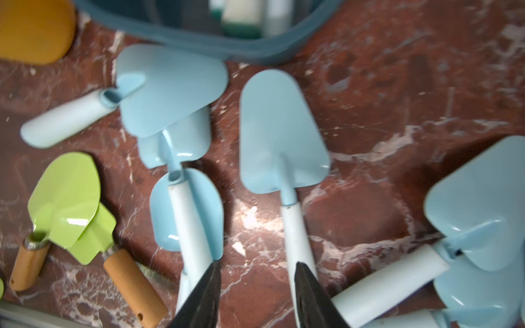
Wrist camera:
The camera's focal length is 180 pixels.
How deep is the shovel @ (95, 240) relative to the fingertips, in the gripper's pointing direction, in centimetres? about 8.3 centimetres
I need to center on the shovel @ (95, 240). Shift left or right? left
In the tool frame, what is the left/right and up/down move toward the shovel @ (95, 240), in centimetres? 18.0 centimetres left, 7.3 centimetres down
